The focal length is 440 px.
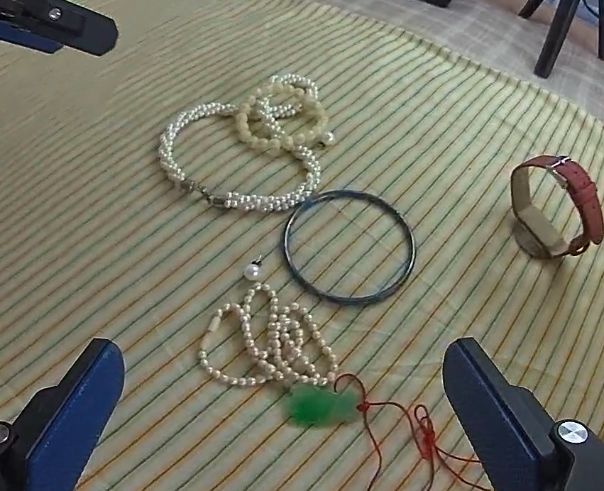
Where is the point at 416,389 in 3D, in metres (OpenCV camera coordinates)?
(0.052, 0.065, 0.185)

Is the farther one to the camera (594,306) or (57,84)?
(57,84)

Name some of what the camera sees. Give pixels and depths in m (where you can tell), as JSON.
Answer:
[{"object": "bangle", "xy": [349, 243]}, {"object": "small pearl strand", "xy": [272, 340]}, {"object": "watch", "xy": [558, 208], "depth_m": 0.247}, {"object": "pearl necklace", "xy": [179, 162]}]

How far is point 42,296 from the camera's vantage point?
0.671 feet

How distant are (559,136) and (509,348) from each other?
18.6cm

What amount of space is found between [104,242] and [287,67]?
0.193m

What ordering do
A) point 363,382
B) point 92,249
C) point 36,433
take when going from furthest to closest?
point 92,249 > point 363,382 > point 36,433

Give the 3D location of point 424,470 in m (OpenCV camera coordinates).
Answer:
(0.052, 0.096, 0.164)

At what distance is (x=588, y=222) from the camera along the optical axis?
0.616ft

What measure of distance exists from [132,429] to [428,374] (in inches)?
5.31

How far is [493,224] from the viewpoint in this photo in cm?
23.8

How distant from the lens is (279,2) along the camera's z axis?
381 mm

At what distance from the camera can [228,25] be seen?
355mm

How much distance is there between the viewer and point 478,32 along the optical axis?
383mm

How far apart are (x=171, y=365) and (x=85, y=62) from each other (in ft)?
0.938

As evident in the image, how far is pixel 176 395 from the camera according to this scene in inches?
7.15

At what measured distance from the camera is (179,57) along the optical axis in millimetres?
324

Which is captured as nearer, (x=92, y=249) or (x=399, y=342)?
(x=399, y=342)
